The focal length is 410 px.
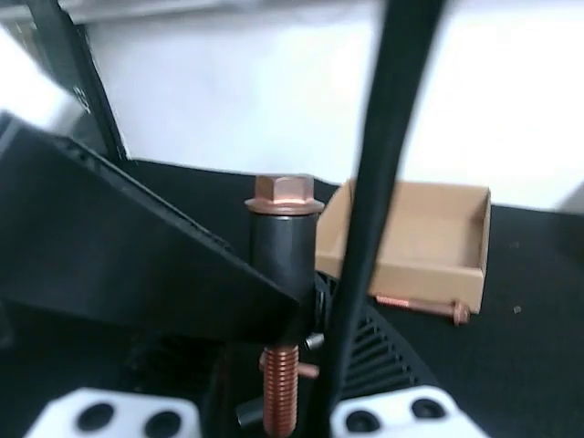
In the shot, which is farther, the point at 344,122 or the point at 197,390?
the point at 344,122

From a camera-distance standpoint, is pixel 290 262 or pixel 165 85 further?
pixel 165 85

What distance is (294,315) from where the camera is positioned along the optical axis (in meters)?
0.107

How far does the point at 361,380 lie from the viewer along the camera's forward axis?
0.276ft

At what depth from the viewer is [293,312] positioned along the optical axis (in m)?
0.106

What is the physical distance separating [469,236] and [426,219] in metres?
0.052

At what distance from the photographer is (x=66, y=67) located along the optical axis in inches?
24.82

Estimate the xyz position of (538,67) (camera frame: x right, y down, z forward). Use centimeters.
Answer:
(23.5, -13.6, 38.8)

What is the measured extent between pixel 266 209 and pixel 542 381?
0.862ft

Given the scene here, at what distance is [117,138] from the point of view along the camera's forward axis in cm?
70.7

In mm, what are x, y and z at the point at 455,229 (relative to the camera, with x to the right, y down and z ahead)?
(175, 17, 432)

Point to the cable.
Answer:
(388, 164)

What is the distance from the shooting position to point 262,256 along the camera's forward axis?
10.7 cm

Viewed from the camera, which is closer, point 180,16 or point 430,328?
point 430,328

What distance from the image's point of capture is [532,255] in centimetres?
38.0

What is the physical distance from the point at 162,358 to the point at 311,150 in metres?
0.473

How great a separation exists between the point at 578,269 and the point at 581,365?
10.9 centimetres

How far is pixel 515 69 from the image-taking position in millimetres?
399
